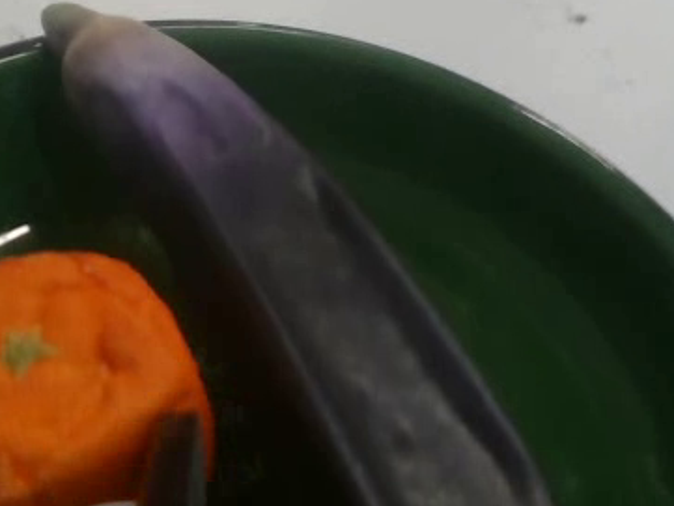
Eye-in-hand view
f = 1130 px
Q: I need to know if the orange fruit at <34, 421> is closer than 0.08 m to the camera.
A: no
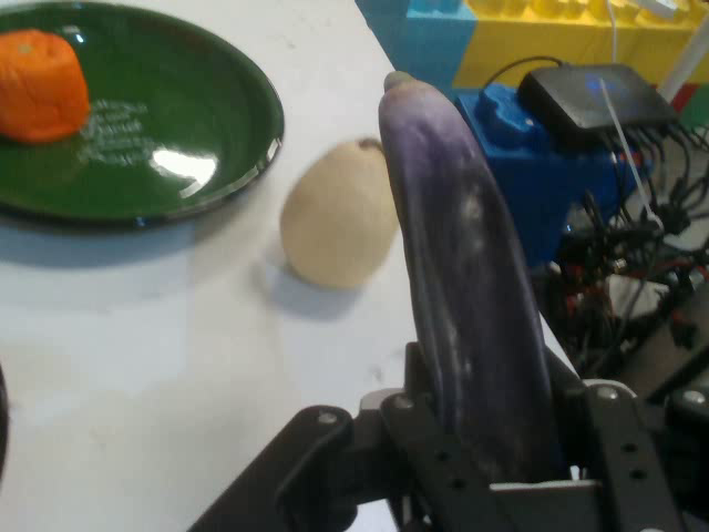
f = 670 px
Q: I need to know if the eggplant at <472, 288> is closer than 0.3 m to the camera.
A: yes
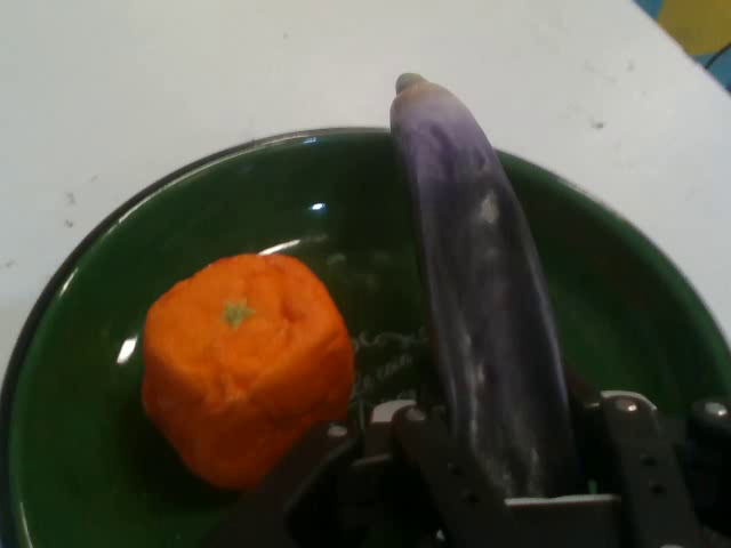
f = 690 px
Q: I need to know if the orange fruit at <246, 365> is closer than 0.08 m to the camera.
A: no
